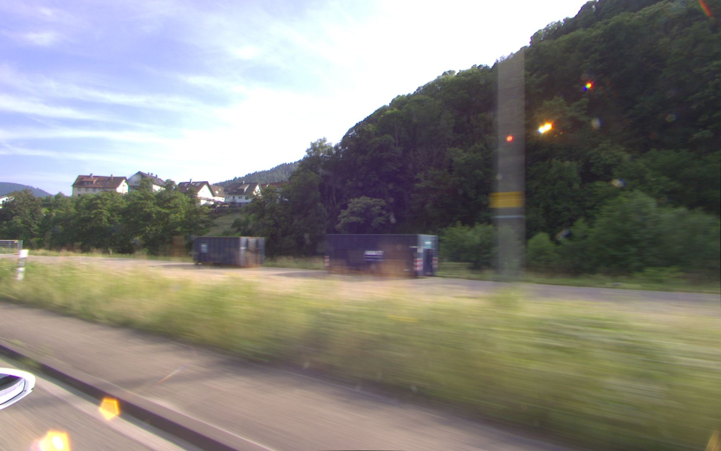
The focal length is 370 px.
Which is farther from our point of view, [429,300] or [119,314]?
[429,300]

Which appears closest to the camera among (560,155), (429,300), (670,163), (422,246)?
(429,300)

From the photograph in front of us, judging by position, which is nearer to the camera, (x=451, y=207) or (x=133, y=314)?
(x=133, y=314)

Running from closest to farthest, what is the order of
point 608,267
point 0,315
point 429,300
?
point 0,315 → point 429,300 → point 608,267

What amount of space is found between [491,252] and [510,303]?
2033cm

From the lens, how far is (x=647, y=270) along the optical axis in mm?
24246

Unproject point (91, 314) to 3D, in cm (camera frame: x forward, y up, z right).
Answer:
(653, -140, -478)

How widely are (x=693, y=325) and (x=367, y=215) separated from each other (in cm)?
6988

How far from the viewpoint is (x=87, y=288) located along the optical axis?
8.16 meters

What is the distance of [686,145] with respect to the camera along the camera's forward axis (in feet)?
221

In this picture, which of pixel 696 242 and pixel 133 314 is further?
pixel 696 242

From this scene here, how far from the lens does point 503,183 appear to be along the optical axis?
72642mm

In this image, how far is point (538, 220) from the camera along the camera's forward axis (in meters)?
62.1

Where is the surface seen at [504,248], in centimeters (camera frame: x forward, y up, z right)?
(3254, -141, 1267)

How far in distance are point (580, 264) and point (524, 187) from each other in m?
49.6

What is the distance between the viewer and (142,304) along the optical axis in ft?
20.5

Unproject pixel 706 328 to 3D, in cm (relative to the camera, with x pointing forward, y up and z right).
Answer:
(916, -229, 857)

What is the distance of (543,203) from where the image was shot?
6416 cm

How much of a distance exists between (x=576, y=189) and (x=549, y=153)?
11.5 meters

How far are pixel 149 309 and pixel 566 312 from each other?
11.1m

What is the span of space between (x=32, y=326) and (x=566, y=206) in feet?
223

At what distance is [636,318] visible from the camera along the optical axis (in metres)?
10.5

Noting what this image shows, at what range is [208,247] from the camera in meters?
32.6
